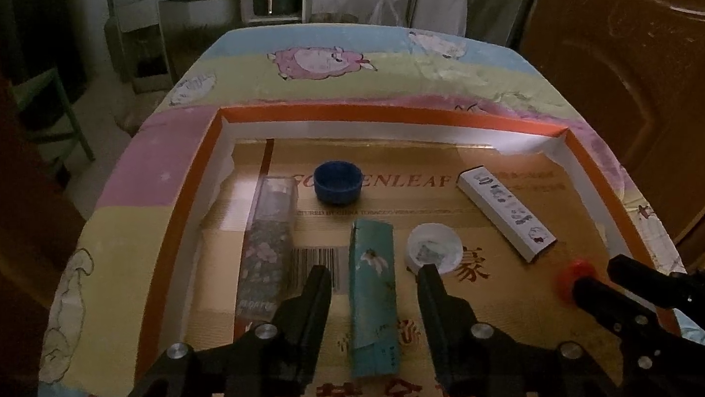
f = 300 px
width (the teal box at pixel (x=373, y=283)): 21 mm.
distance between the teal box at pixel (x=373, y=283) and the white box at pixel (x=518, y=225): 96 mm.
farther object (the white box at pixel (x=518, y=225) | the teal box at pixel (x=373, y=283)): The white box.
